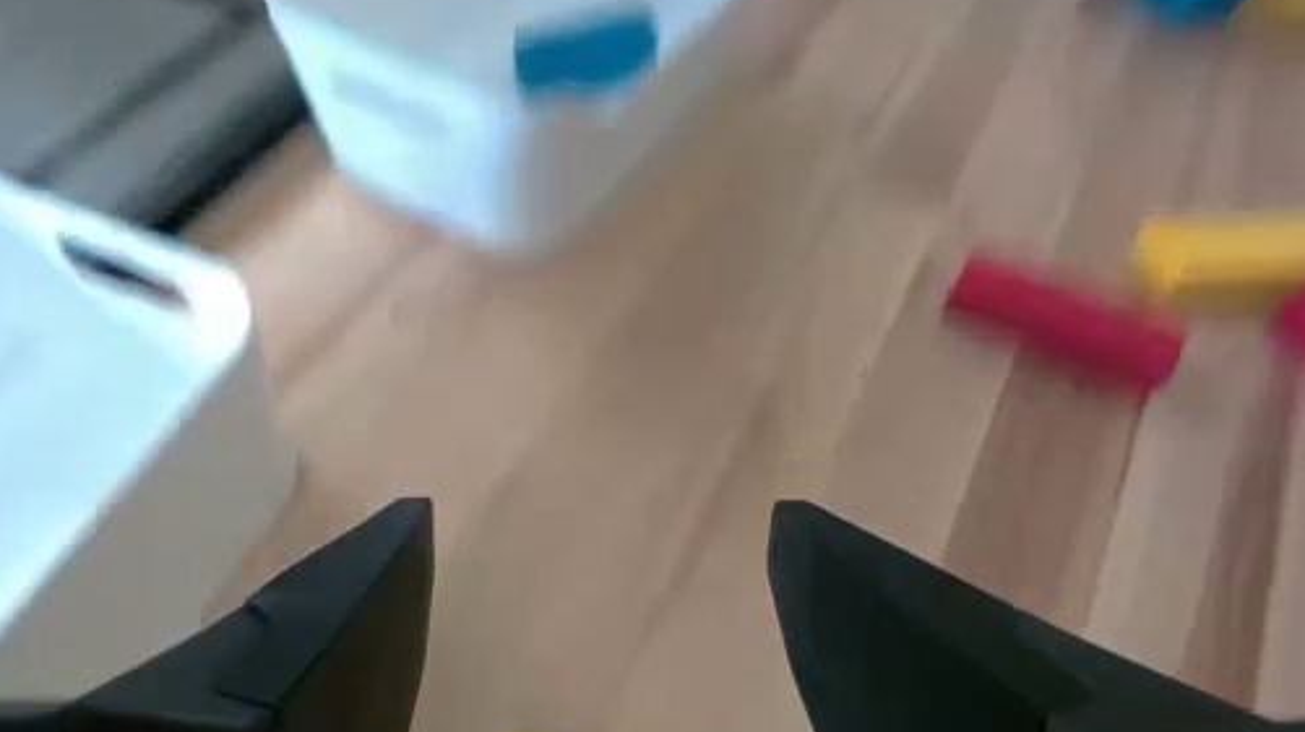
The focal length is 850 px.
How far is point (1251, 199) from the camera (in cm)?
34.5
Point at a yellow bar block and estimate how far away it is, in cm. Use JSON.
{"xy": [1254, 248], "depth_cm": 30.7}
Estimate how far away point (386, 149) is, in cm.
33.6
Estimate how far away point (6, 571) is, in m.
0.274
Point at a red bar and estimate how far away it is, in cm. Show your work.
Position in the image: (1097, 334)
Opposite edges: (1053, 354), (1078, 291)
Span in the image = √((1078 - 1053)² + (354 - 291)²) = 68 px
Actual span ≈ 2.4 cm
Depth = focal length × actual span / span in the image = 850 × 2.4 / 68 = 30.0 cm
